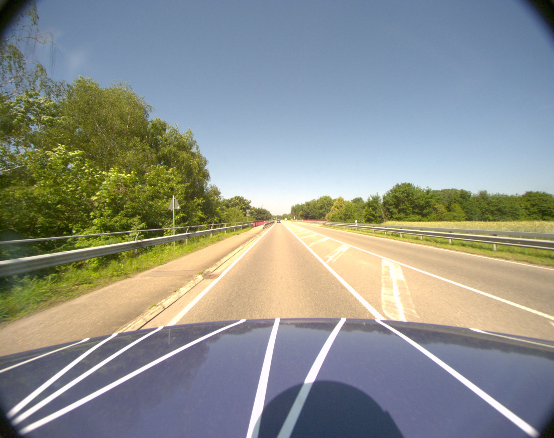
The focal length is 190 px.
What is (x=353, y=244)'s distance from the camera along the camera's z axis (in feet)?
39.2

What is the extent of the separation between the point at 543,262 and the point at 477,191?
6646 cm

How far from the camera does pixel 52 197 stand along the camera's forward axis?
6817 millimetres

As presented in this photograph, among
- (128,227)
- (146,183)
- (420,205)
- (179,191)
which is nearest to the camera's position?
(128,227)

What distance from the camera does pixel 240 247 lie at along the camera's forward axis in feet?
36.1

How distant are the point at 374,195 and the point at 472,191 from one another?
84.1 ft

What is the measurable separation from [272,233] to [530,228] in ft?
63.8

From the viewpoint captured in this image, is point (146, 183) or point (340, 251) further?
point (146, 183)

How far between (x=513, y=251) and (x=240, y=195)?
38.9 m

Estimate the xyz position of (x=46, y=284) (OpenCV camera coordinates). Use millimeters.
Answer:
(-5318, 1464, 4475)

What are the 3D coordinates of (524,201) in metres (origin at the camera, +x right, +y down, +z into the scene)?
(74.33, -5.75, 58.78)

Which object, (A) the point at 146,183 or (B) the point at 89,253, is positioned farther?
(A) the point at 146,183

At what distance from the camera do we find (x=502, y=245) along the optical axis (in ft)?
23.9

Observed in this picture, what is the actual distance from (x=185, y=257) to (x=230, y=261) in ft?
7.44

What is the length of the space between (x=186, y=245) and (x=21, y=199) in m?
5.98

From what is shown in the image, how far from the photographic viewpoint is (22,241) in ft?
21.6

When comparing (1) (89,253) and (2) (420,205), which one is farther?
(2) (420,205)

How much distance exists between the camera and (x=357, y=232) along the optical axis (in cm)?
1928

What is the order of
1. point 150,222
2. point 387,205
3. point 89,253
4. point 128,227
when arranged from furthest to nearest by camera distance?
1. point 387,205
2. point 150,222
3. point 128,227
4. point 89,253

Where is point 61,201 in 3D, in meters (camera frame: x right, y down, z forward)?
(-7.90, -0.70, 7.10)

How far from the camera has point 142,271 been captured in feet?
19.8

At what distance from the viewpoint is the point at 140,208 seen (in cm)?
1119

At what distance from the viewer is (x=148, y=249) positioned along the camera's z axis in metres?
7.76
